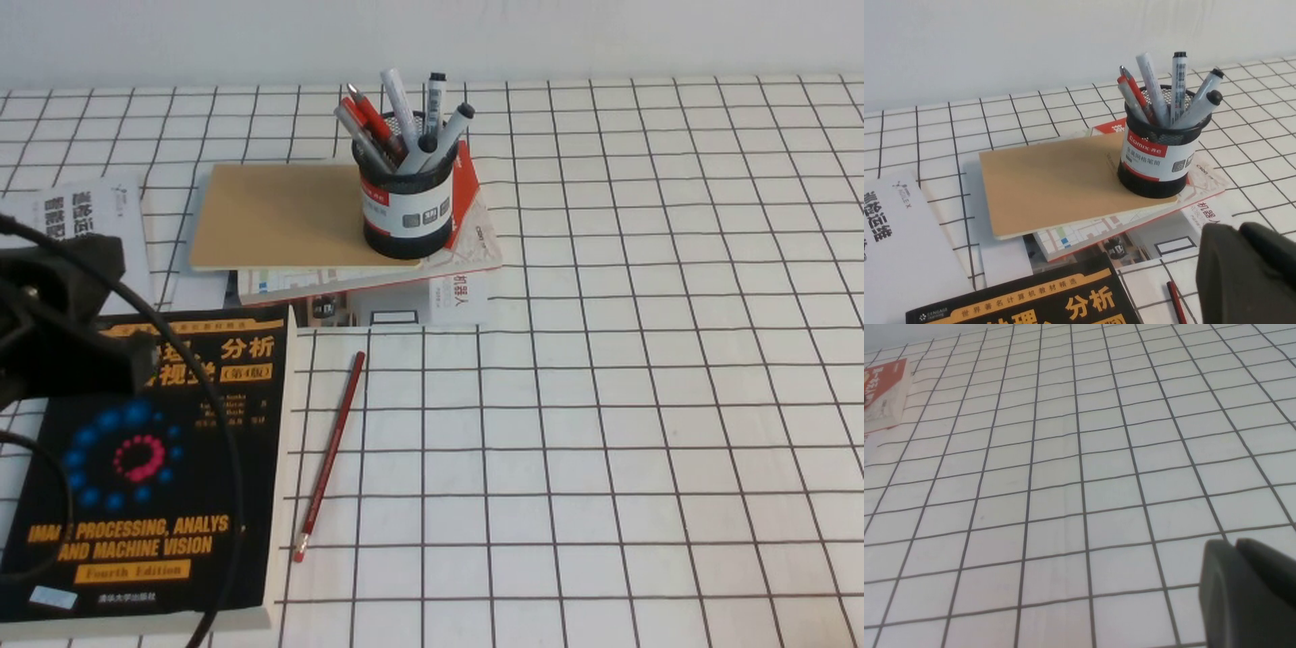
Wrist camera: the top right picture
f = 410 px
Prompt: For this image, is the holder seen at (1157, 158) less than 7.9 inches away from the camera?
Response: No

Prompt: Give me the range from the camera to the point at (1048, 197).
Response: 19.2 inches

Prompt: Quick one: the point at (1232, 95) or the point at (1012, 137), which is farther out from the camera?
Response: The point at (1232, 95)

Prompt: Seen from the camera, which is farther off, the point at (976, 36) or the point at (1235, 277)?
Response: The point at (976, 36)

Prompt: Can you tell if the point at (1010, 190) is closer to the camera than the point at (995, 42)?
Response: Yes

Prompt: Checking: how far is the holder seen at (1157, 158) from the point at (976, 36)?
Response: 14.0 inches

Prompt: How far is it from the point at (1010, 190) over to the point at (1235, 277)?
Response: 16.9 inches

